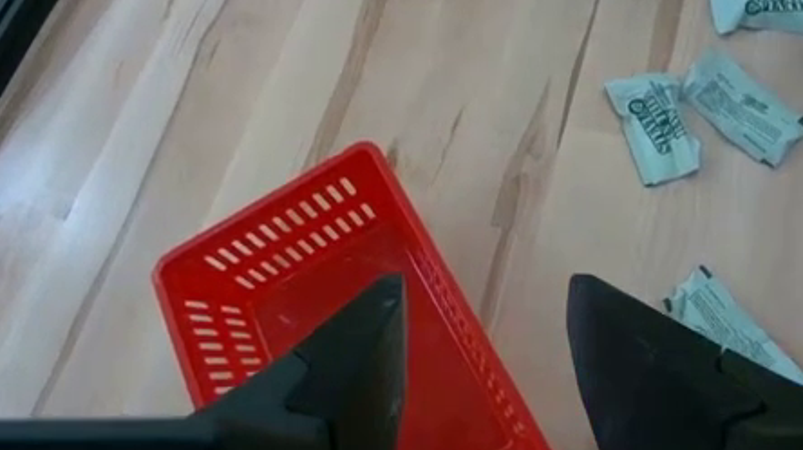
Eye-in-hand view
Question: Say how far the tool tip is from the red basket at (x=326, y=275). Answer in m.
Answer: 0.197

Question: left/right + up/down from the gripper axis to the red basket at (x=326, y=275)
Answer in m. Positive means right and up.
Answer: (-0.065, -0.082)

